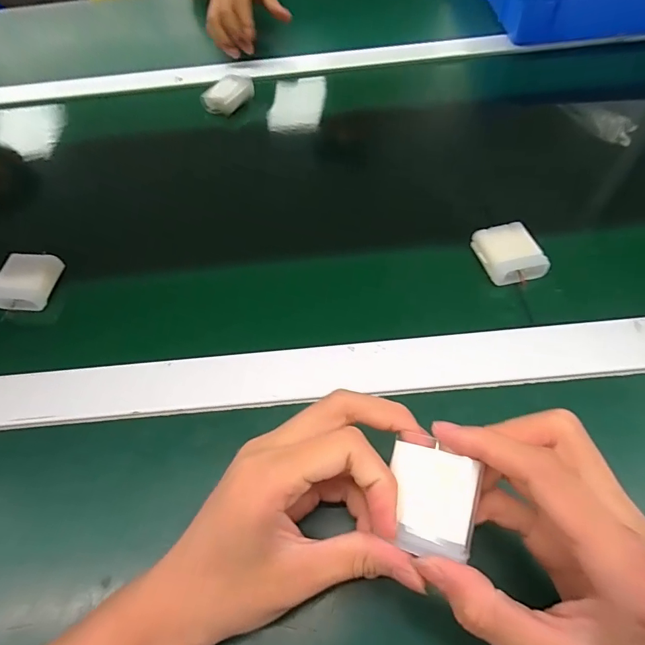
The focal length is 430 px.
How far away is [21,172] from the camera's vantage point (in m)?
1.237

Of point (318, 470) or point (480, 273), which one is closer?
point (318, 470)

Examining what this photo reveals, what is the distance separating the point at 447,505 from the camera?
0.197 m

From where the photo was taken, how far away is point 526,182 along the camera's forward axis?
80.2 cm

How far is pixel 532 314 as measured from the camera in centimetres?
31.9

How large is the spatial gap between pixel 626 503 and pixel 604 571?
0.109 ft

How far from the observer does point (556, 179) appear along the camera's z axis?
79.1 centimetres

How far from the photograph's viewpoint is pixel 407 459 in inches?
8.19

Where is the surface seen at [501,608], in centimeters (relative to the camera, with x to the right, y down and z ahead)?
(7.0, 11.2, 16.7)

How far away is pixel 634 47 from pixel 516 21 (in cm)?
16.0

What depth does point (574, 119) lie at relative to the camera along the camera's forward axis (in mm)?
745

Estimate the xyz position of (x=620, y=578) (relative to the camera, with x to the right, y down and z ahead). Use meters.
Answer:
(0.103, 0.088, 0.147)

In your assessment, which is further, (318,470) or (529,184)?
(529,184)

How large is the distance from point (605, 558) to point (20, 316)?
0.408 metres

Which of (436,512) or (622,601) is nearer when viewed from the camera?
(622,601)

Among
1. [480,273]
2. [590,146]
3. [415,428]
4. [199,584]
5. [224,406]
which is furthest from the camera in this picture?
[590,146]

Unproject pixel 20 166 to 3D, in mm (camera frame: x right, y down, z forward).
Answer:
(-867, -448, 1221)

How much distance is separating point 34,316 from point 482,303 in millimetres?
367

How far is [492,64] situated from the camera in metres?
0.567

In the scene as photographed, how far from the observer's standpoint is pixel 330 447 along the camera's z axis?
7.52 inches

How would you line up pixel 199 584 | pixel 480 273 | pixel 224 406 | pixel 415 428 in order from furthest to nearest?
pixel 480 273
pixel 224 406
pixel 415 428
pixel 199 584

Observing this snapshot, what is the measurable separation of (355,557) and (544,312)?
0.749 ft

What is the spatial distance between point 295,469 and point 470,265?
24.3cm
